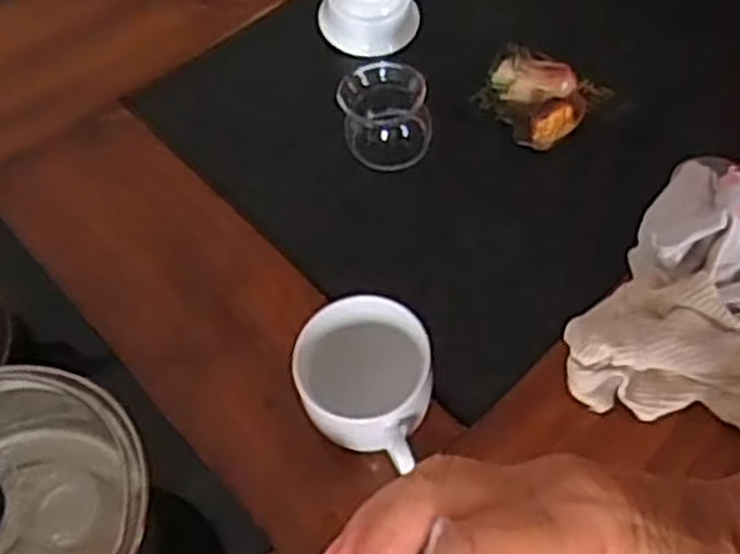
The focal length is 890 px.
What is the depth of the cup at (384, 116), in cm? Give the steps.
Edges: (384, 60), (384, 172)
Real size ~ 8.4 cm
Size in pixels = 172 - 60 = 112 px
Depth = focal length * real size / size in pixels = 890 * 8.4 / 112 = 66.8 cm
